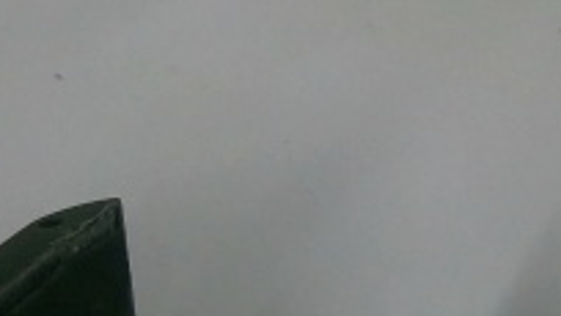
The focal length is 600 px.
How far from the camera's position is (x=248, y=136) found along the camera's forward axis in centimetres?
16.0

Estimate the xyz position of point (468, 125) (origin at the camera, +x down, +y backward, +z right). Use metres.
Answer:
(-0.009, -0.163, 0.053)

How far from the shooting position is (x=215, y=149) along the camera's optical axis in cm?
15.7

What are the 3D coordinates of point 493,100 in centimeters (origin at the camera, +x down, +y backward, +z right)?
(-1.7, -16.8, 6.2)

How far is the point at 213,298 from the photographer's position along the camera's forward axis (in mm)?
132

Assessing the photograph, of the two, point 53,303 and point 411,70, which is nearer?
point 53,303

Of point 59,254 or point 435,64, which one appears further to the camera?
point 435,64

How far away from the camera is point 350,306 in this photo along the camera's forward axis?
0.131 m

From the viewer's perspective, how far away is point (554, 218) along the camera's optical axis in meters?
0.144

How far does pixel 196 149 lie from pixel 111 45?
4.6cm

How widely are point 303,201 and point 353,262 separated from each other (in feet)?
0.066

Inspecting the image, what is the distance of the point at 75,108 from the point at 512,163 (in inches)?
4.58

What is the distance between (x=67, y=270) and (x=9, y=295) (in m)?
0.010

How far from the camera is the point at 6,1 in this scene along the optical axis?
0.190 m

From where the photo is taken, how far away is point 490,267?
13.6 centimetres

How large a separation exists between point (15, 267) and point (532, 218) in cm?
11.8

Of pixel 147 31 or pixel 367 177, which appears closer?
pixel 367 177

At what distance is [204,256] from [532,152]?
9.1 centimetres

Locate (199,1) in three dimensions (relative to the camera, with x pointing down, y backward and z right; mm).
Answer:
(-48, -192, -24)

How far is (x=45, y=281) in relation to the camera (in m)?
0.072

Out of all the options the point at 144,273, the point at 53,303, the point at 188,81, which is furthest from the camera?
the point at 188,81

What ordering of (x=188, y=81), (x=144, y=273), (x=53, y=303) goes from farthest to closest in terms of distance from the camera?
(x=188, y=81), (x=144, y=273), (x=53, y=303)

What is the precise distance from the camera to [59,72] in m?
0.173
